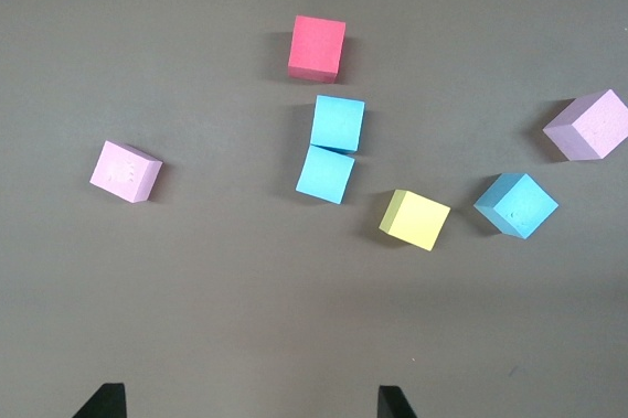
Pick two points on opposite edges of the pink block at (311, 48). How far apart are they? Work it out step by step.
True span ≈ 5.9 cm
Edges: (292, 45), (340, 53)
Apparent span = √((340 - 292)² + (53 - 45)²) = 49 px
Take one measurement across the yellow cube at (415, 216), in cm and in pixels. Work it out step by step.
True span ≈ 6.0 cm
Edges: (405, 241), (423, 197)
Apparent span = √((423 - 405)² + (241 - 197)²) = 48 px
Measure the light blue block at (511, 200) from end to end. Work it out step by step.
True span ≈ 7.9 cm
Edges: (494, 183), (537, 226)
Apparent span = √((537 - 494)² + (226 - 183)²) = 61 px
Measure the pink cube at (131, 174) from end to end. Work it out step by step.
True span ≈ 7.7 cm
Edges: (98, 159), (153, 185)
Apparent span = √((153 - 98)² + (185 - 159)²) = 61 px
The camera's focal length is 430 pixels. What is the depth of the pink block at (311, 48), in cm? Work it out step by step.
Distance from the camera = focal length · true span / apparent span = 430 · 5.9 / 49 = 51.8 cm
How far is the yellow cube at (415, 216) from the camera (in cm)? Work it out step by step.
Distance from the camera = focal length · true span / apparent span = 430 · 6.0 / 48 = 53.8 cm
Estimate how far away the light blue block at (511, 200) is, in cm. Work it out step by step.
Distance from the camera = focal length · true span / apparent span = 430 · 7.9 / 61 = 55.7 cm
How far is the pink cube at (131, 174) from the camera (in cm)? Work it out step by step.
Distance from the camera = focal length · true span / apparent span = 430 · 7.7 / 61 = 54.3 cm
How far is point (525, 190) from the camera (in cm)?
54.0
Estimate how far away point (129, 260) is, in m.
0.635
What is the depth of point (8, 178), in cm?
62.0
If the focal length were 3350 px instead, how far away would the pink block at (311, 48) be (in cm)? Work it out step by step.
Distance from the camera = focal length · true span / apparent span = 3350 · 5.9 / 49 = 403.4 cm
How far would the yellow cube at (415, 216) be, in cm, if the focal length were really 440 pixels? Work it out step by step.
Distance from the camera = focal length · true span / apparent span = 440 · 6.0 / 48 = 55.0 cm
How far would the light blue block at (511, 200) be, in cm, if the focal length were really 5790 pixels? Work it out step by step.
Distance from the camera = focal length · true span / apparent span = 5790 · 7.9 / 61 = 749.9 cm
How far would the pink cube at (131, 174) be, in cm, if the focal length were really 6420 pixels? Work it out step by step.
Distance from the camera = focal length · true span / apparent span = 6420 · 7.7 / 61 = 810.4 cm
